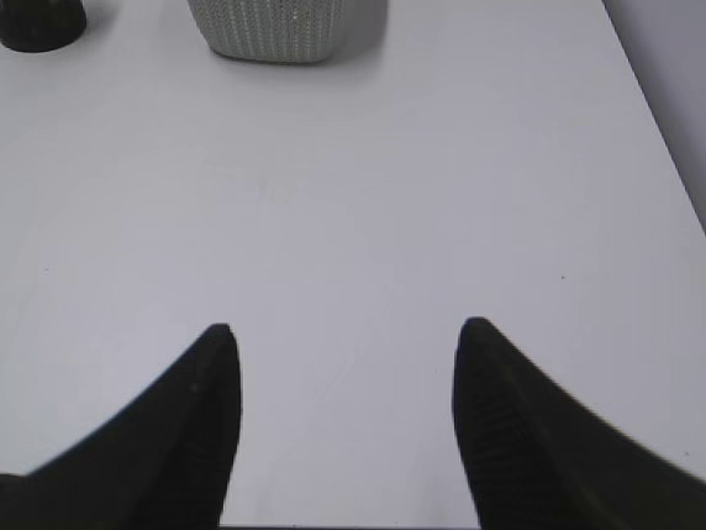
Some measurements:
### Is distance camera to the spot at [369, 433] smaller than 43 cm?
Yes.

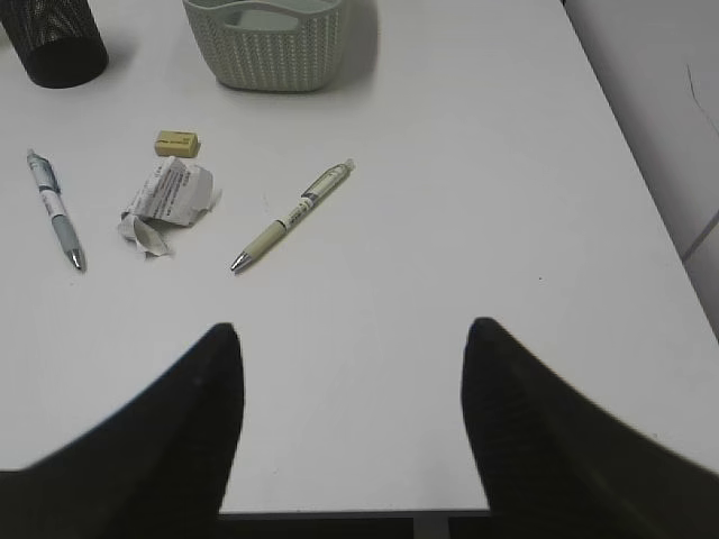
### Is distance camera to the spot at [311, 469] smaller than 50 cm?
Yes.

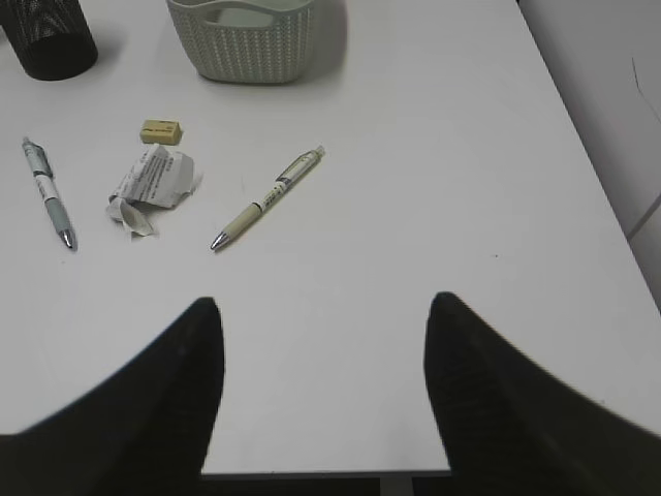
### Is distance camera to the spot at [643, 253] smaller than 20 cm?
No.

